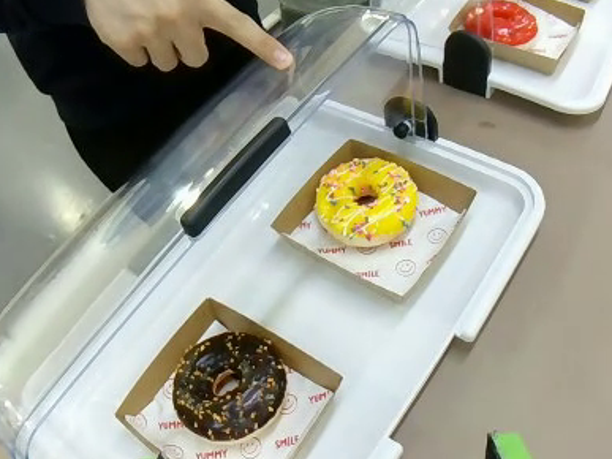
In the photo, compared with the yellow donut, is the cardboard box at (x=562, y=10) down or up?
up
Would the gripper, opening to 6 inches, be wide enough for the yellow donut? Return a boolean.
true
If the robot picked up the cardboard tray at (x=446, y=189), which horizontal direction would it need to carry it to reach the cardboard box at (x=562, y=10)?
right
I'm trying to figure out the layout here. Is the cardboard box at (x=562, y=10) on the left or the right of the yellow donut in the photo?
right
